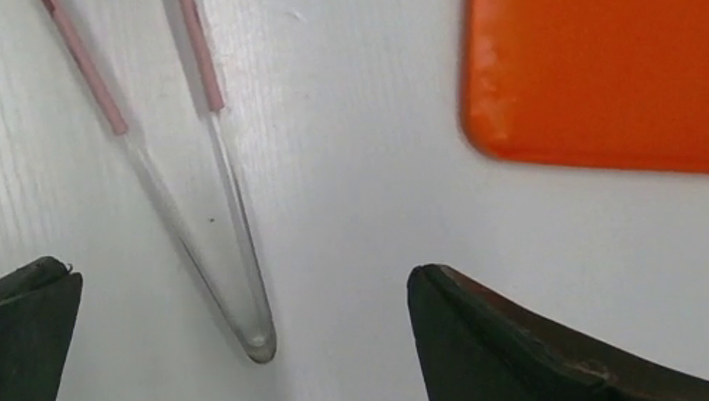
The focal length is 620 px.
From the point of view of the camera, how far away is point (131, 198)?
0.257 metres

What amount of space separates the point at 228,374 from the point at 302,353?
35 mm

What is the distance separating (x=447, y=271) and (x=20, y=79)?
199 mm

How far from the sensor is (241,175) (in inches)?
10.67

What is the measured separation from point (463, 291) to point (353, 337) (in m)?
0.175

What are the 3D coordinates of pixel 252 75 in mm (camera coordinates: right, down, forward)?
(-45, -55, 270)

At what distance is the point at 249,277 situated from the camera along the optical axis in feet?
0.901

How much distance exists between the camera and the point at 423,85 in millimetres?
295

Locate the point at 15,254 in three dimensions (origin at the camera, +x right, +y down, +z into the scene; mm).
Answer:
(-144, 23, 243)

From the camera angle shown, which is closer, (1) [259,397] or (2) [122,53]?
(2) [122,53]

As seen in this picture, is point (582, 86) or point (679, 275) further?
point (679, 275)

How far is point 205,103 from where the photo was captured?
0.265m

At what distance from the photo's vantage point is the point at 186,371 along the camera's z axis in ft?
0.879

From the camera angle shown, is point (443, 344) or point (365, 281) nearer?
point (443, 344)

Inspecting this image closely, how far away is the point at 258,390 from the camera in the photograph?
27.9 cm

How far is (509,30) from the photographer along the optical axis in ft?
0.999

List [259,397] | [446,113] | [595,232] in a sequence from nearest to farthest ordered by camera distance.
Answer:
[259,397]
[446,113]
[595,232]

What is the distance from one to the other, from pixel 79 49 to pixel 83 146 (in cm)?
4.1

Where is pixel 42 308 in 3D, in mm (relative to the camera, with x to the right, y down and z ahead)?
(-62, 22, 115)

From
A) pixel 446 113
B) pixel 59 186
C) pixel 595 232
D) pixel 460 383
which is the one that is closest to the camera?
pixel 460 383

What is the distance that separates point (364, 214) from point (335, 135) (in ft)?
0.127

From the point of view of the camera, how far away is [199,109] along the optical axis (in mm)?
264

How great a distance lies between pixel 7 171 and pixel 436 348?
0.199 metres
